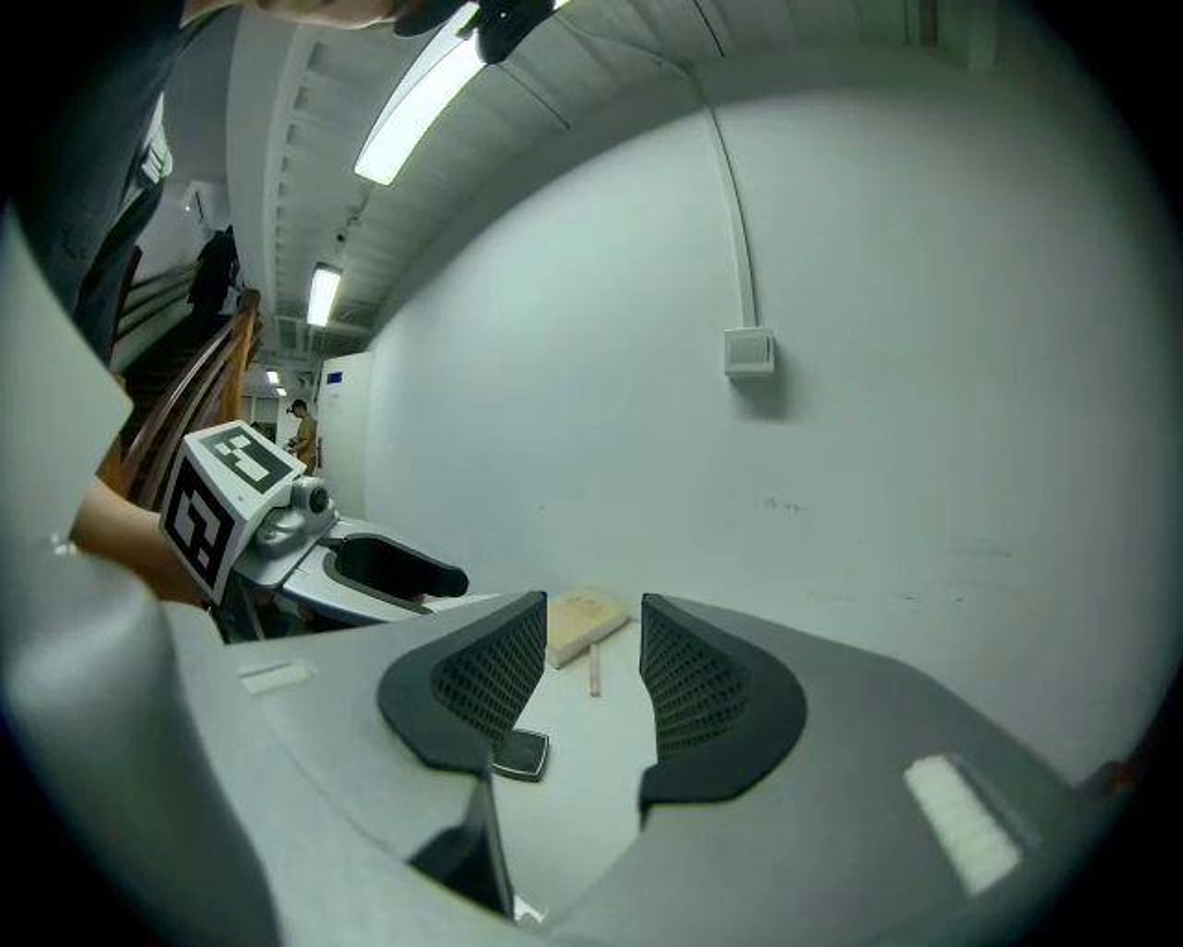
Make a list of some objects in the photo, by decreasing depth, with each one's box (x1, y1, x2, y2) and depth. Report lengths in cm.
1. yellow book: [545, 588, 628, 668]; 53.3 cm
2. white wall switch: [725, 327, 776, 379]; 43.0 cm

